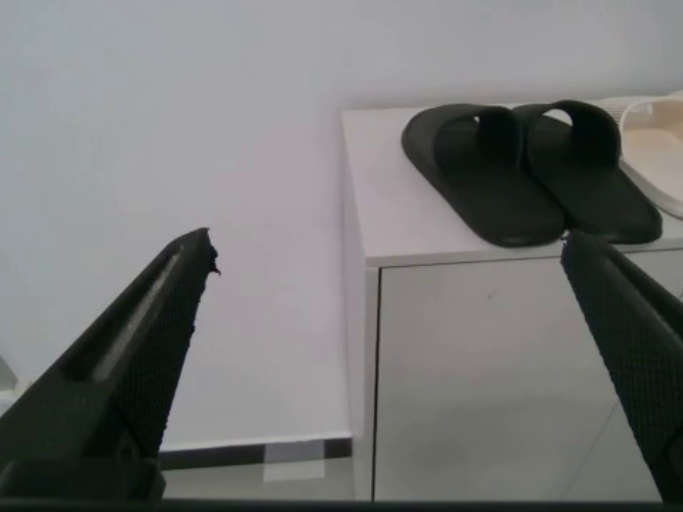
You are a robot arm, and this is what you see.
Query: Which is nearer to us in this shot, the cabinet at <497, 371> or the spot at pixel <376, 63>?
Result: Pretty sure it's the cabinet at <497, 371>.
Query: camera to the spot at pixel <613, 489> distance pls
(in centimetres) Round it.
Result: 63 cm, roughly.
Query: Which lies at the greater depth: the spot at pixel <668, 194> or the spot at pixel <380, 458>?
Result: The farther one is the spot at pixel <380, 458>.
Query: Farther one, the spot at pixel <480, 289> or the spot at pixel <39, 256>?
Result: The spot at pixel <39, 256> is further.
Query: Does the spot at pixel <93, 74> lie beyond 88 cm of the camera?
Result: no
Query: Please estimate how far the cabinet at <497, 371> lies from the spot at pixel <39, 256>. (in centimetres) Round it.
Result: Looks like 64 cm.
